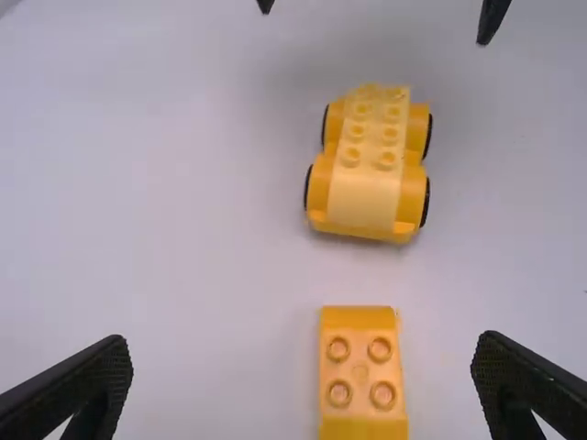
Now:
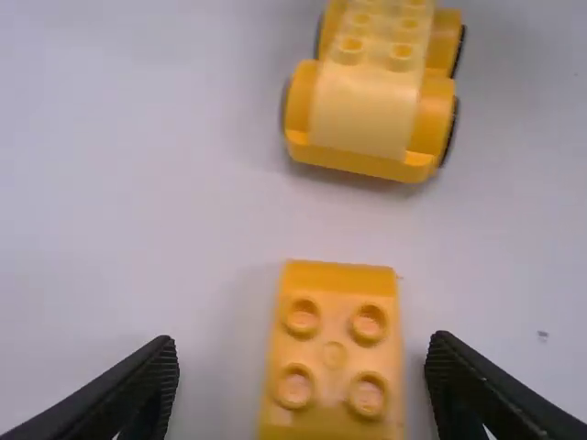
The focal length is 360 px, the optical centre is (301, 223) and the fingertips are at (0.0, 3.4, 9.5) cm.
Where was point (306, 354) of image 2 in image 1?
[343, 372]
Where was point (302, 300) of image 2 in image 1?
[336, 337]
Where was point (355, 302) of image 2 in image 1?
[370, 335]
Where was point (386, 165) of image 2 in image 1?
[381, 233]
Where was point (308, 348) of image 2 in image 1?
[344, 368]
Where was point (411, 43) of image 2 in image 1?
[393, 147]
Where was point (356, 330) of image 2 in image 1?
[372, 353]
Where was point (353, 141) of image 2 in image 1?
[358, 219]
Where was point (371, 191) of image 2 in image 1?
[370, 246]
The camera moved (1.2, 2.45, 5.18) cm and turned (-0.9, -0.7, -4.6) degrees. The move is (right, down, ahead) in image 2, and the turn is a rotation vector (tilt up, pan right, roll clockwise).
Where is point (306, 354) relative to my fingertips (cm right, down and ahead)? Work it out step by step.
Match in image 1: (343, 372)
Lens distortion: small
With the camera's turn undone = (343, 372) rotated by (0.9, 0.7, 4.6) degrees = (335, 369)
Disparity in x = 335 - 306 = 29 px
Pixels from centre = 335 - 301 = 34 px
Depth = (focal length × move right - pixels from centre × move ahead) / disparity = (360 × 1.2 - 34 × 5.18) / 29 = (432 - 176.12) / 29 = 255.88 / 29 = 8.8 cm
Right of the camera = (x - centre x) × depth / focal length = (306 - 301) × 8.8 / 360 = 0.1 cm
Down from the camera = (y - centre y) × depth / focal length = (354 - 223) × 8.8 / 360 = 3.2 cm
Offset = (right, down, depth) - fingertips = (0.1, 3.2, 8.8) - (0.0, 3.4, 9.5) = (0.1, -0.2, -0.7) cm
Would closing now pinch that exact spot? yes
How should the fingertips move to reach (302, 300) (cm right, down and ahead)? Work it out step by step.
Match in image 1: (336, 337)
Lens distortion: small
With the camera's turn undone = (336, 337) rotated by (0.9, 0.7, 4.6) degrees = (331, 334)
Disparity in y = 334 - 300 = 34 px
Pixels from centre = 334 - 223 = 111 px
Depth = (focal length × move down - pixels from centre × move ahead) / disparity = (360 × 2.45 - 111 × 5.18) / 34 = (882 - 574.98) / 34 = 307.02 / 34 = 9.0 cm
Right of the camera = (x - centre x) × depth / focal length = (302 - 301) × 9.0 / 360 = 0.0 cm
Down from the camera = (y - centre y) × depth / focal length = (300 - 223) × 9.0 / 360 = 1.9 cm
Offset = (right, down, depth) - fingertips = (0.0, 1.9, 9.0) - (0.0, 3.4, 9.5) = (0.0, -1.5, -0.5) cm
Would closing now pinch that exact spot? maybe
